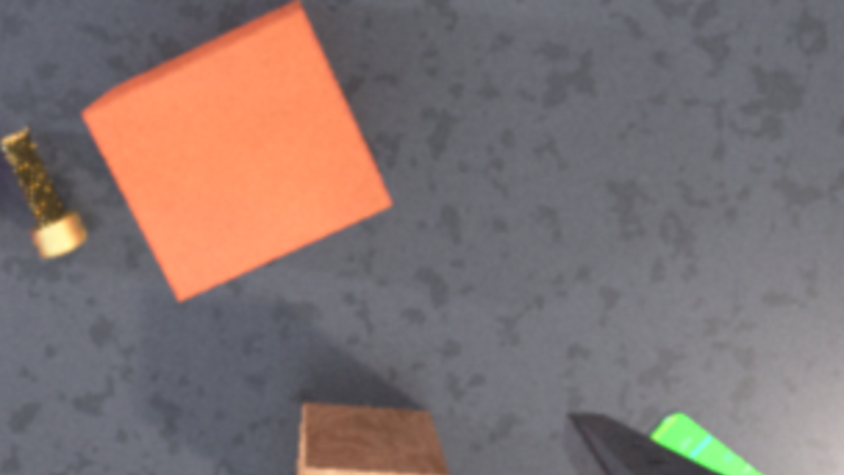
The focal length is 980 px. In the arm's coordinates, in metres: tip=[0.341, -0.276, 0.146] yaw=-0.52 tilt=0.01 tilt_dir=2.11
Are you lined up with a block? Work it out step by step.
Block: at (237, 151)
Going straight down, the gripper lands at: (270, 220)
Offset right in the image ≈ -0.007 m
Offset up in the image ≈ 0.026 m
Image right, in the arm's axes = (cos(yaw), sin(yaw)) = (cos(-0.52), sin(-0.52)) = (0.868, -0.497)
Image up, in the arm's axes = (-sin(yaw), cos(yaw)) = (0.497, 0.868)
Move = offset right * image right + offset up * image up = -0.007 * (0.868, -0.497) + 0.026 * (0.497, 0.868) = (0.007, 0.026) m
New position = tip + move = (0.341, -0.276) + (0.007, 0.026) = (0.348, -0.250) m
Length of the move = sqrt(0.007^2 + 0.026^2) = 0.027 m
Lined up (within 0.02 m)? 0.027 >= 0.02, so no
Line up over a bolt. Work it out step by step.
Bolt: at (43, 201)
Going straight down, the gripper lands at: (270, 220)
Offset right in the image ≈ -0.055 m
Offset up in the image ≈ 0.006 m
Image right, in the arm's axes = (cos(yaw), sin(yaw)) = (cos(-0.52), sin(-0.52)) = (0.868, -0.497)
Image up, in the arm's axes = (-sin(yaw), cos(yaw)) = (0.497, 0.868)
Move = offset right * image right + offset up * image up = -0.055 * (0.868, -0.497) + 0.006 * (0.497, 0.868) = (-0.045, 0.033) m
New position = tip + move = (0.341, -0.276) + (-0.045, 0.033) = (0.296, -0.243) m
Length of the move = sqrt((-0.045)^2 + 0.033^2) = 0.056 m
Already lined up (within 0.02 m)? 0.056 >= 0.02, so no
